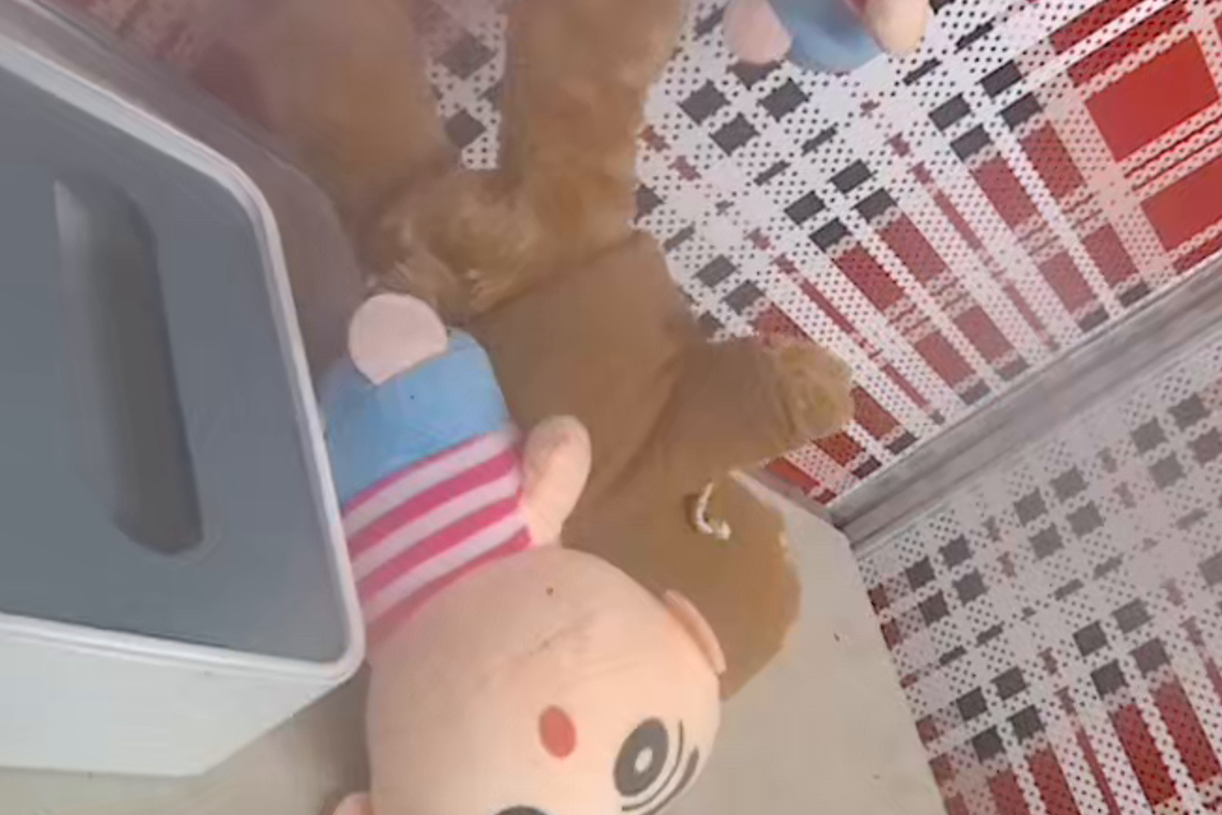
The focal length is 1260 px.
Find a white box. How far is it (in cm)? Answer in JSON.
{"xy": [47, 576], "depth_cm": 28.5}
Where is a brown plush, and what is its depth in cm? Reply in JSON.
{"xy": [523, 248], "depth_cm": 44.6}
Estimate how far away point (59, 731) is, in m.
0.309
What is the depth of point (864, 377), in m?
0.942
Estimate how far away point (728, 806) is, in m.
0.630
